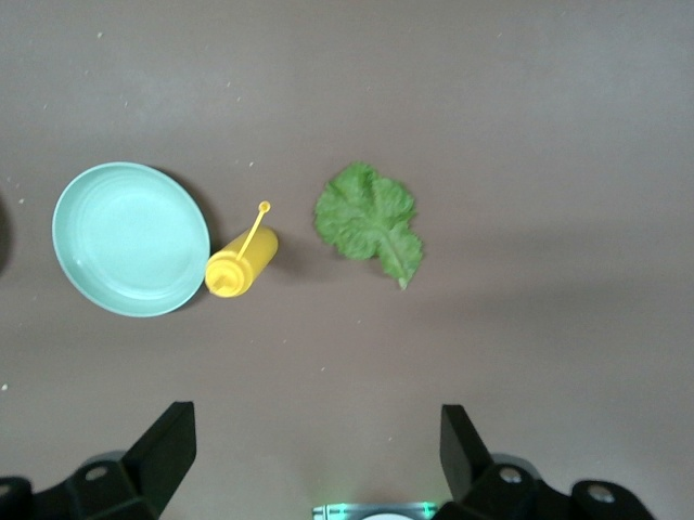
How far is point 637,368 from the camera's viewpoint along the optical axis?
58.0 centimetres

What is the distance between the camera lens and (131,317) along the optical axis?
579 millimetres

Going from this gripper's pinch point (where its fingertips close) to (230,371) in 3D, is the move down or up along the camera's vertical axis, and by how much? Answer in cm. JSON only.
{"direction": "down", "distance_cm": 9.6}

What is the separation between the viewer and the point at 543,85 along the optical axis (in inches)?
19.20

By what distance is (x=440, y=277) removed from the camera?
552mm

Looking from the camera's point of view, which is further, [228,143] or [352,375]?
[352,375]

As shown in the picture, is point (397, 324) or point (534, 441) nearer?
point (397, 324)

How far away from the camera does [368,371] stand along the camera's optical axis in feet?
1.942

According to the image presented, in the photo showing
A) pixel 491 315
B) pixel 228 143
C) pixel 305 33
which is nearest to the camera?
pixel 305 33

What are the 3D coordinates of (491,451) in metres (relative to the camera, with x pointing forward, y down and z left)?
(0.622, 0.283, -0.212)

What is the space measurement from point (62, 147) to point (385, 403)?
1.787 ft

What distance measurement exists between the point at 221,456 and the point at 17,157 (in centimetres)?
49.7

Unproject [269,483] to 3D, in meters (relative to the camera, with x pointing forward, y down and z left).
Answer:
(0.649, 0.346, 0.125)

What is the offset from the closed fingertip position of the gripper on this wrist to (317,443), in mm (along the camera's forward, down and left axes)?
(463, 213, 38)

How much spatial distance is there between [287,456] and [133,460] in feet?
1.889

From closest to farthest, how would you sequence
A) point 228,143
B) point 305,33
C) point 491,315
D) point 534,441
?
point 305,33
point 228,143
point 491,315
point 534,441

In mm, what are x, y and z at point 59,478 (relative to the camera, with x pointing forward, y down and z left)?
(653, 340, 456)

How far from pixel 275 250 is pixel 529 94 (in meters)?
0.360

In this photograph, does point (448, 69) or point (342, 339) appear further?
point (342, 339)

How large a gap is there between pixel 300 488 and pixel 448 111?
58.6 cm

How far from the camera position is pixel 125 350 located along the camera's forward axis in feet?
1.943

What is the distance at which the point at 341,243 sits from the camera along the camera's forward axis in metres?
0.531

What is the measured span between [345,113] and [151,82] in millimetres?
234

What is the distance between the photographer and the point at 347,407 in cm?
60.9

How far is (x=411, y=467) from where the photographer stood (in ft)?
2.081

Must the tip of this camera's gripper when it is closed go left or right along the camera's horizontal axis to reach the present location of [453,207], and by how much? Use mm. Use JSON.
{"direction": "right", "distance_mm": 141}

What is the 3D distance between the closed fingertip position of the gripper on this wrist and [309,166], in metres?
0.399
